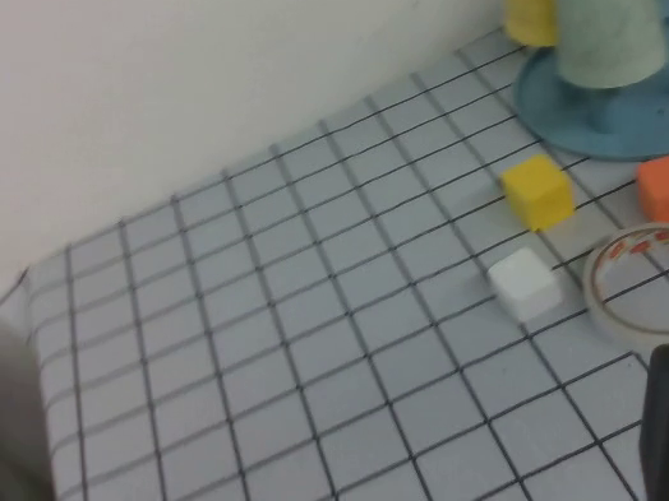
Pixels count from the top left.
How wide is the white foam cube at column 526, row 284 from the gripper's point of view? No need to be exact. About 4cm.
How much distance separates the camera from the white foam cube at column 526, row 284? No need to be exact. About 47cm from the camera.
